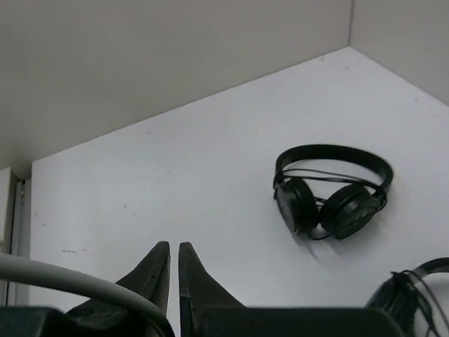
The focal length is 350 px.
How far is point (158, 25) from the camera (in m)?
0.586
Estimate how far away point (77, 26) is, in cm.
55.1
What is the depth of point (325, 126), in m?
0.566
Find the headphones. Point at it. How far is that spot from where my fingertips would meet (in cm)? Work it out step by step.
Where the fingertips would meet: pixel (173, 250), depth ~ 14.9 cm
Headphones: pixel (349, 208), depth ~ 38.4 cm
Ahead = object depth - fingertip depth = 38.4 - 14.9 = 23.5 cm
Right of the fingertips ~ 18.8 cm
Down from the fingertips ~ -1.6 cm
Total distance = sqrt(ahead**2 + right**2 + down**2) = sqrt(23.5**2 + 18.8**2 + (-1.6)**2) = 30.1 cm
